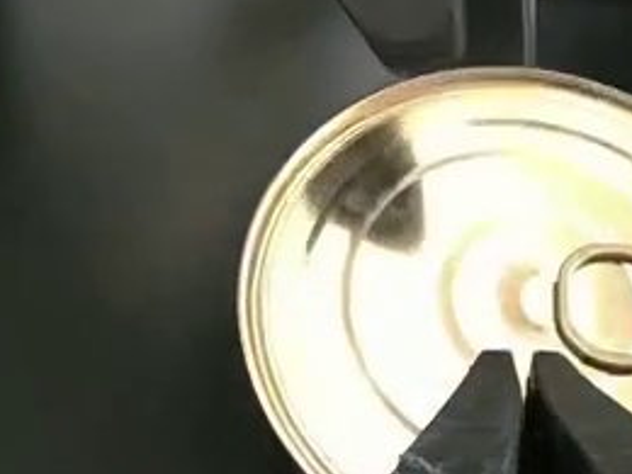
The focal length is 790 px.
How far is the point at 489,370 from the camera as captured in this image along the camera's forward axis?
9.6 cm

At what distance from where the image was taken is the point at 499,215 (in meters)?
0.14

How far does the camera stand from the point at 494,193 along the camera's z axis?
0.14 m

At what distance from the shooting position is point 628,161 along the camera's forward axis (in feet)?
0.44

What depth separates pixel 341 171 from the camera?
0.456ft

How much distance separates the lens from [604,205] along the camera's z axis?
0.440 feet

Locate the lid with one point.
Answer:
(458, 283)
